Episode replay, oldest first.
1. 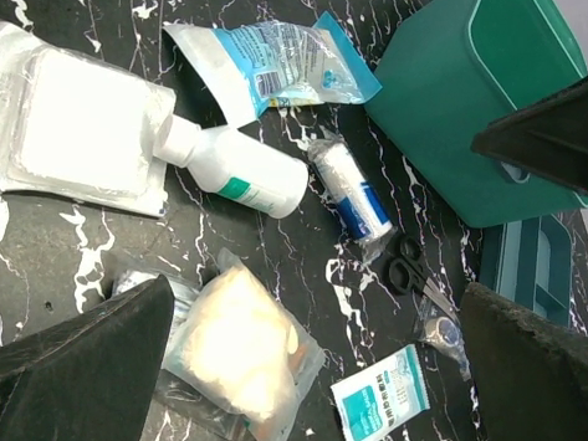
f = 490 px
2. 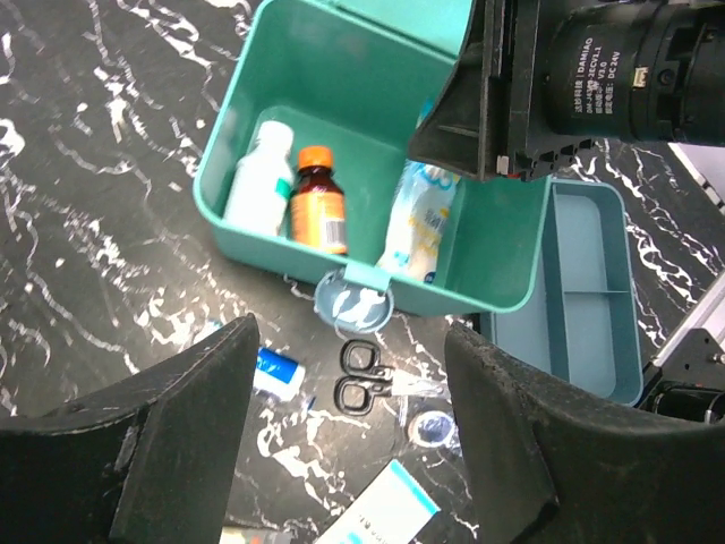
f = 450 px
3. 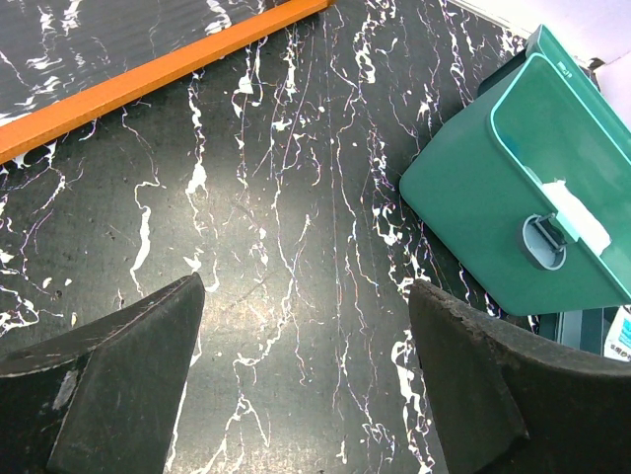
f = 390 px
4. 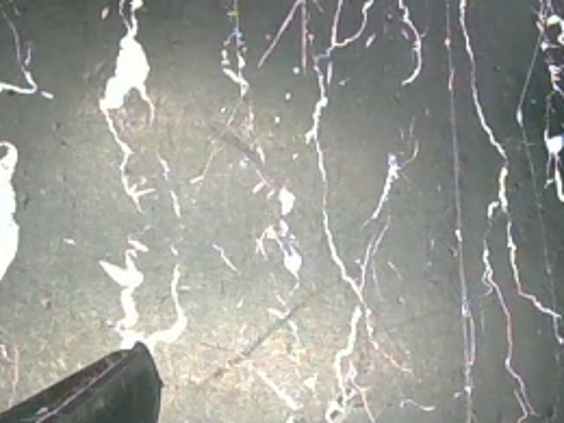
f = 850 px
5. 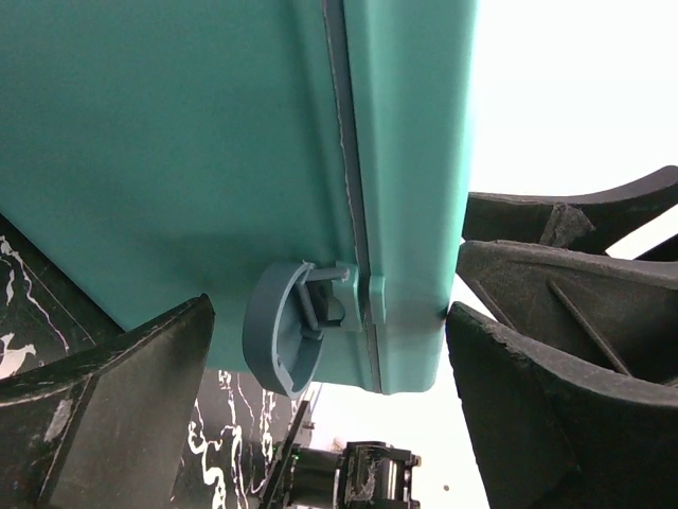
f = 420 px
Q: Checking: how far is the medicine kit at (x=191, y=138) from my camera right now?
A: 0.10 metres.
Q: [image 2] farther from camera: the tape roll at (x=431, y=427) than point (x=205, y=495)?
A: Yes.
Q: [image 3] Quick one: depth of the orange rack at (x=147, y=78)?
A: 0.29 metres.
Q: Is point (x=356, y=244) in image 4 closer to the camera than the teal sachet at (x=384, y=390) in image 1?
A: Yes.
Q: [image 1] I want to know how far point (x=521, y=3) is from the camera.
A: 0.46 metres.
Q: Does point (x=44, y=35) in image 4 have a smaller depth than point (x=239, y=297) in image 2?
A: Yes.
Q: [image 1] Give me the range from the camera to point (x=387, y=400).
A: 0.39 metres.
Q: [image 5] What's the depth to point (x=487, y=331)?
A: 0.11 metres.
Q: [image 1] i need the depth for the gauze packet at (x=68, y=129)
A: 0.28 metres.
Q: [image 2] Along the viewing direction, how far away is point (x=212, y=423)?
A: 0.10 metres.
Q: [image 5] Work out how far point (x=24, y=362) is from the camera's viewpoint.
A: 0.15 metres.
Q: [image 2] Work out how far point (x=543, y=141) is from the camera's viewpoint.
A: 0.22 metres.
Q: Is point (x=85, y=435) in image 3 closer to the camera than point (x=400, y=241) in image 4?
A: Yes.
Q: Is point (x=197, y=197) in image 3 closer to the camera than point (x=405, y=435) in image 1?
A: Yes.
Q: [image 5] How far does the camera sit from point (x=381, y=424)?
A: 0.80 metres.
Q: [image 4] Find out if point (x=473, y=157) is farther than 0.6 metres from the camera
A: No.
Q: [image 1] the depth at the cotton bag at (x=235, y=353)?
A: 0.29 metres.
